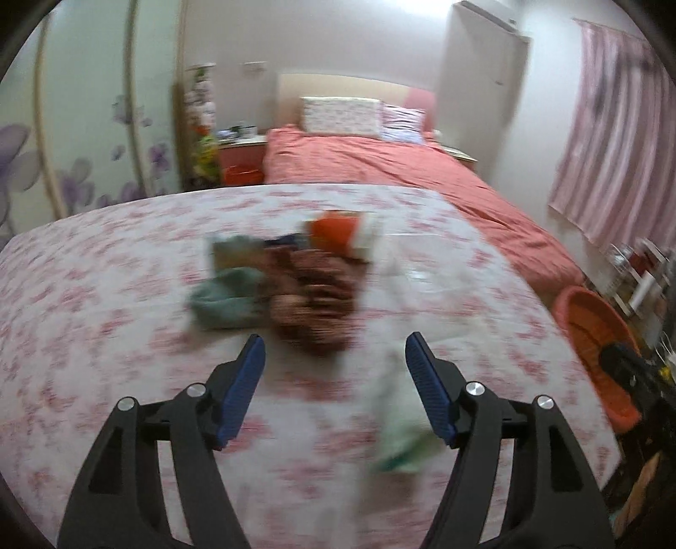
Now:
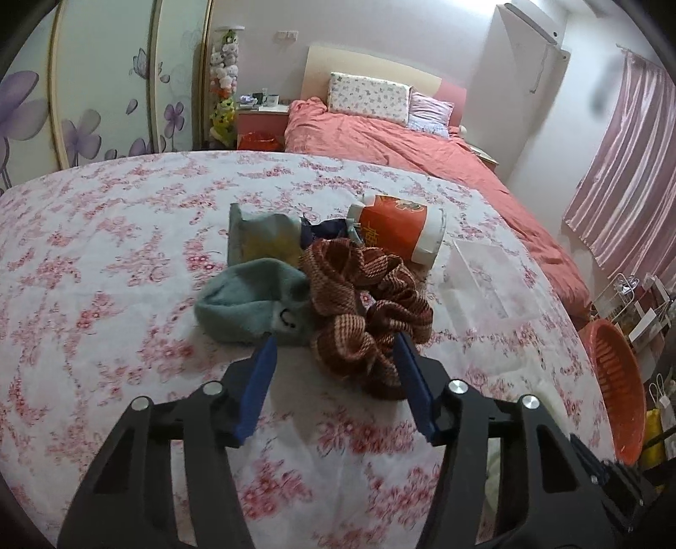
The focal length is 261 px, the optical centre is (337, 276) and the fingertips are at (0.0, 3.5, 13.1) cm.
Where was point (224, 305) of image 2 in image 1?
[209, 301]
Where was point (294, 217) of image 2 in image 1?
[259, 236]
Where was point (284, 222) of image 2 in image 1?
[246, 240]
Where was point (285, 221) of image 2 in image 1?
[247, 240]
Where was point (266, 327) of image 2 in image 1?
[242, 315]
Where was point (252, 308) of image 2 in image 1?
[229, 302]
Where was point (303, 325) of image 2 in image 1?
[267, 310]
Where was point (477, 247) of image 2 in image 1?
[424, 239]
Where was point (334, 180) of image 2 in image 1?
[297, 203]
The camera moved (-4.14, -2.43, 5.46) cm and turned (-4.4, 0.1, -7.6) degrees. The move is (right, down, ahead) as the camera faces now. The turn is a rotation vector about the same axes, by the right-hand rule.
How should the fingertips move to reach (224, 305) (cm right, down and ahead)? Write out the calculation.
Match in image 1: (209, 301)
Lens distortion: small
Without the rotation = (209, 301) rotated by (4.4, -0.1, 7.6) degrees = (208, 264)
Disparity in y = 264 - 305 = -41 px
Pixels from centre = 264 - 276 = -12 px
Depth = (focal length * move down - pixels from centre * move ahead) / disparity = (261 * (-2.43) - (-12) * 5.46) / (-41) = (-634.23 - (-65.52)) / (-41) = -568.71 / (-41) = 13.9 cm
Right of the camera ~ -6.5 cm
Down from the camera ~ 1.7 cm
Offset = (right, down, depth) - fingertips = (-6.5, 1.7, 13.9) - (0.0, 3.5, 13.1) = (-6.5, -1.8, 0.8) cm
Between the fingers? no
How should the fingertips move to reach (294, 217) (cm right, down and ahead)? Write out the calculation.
Match in image 1: (259, 236)
Lens distortion: too large to triangulate
Estimated depth ~ 16.9 cm
Right of the camera = (x - centre x) * depth / focal length = (294 - 337) * 16.9 / 261 = -2.8 cm
Down from the camera = (y - centre y) * depth / focal length = (217 - 276) * 16.9 / 261 = -3.8 cm
Offset = (right, down, depth) - fingertips = (-2.8, -3.8, 16.9) - (0.0, 3.5, 13.1) = (-2.8, -7.3, 3.8) cm
Between the fingers? no
